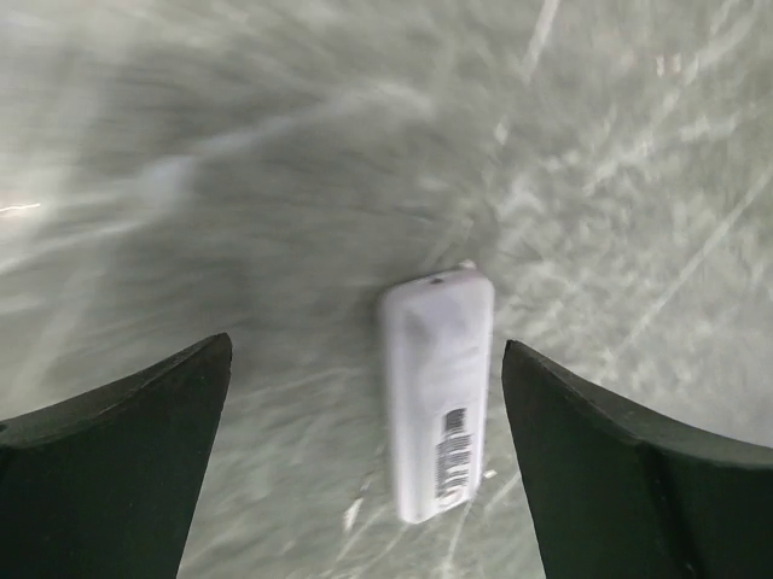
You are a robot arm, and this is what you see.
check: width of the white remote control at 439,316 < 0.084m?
yes
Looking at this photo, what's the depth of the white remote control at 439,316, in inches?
7.3in
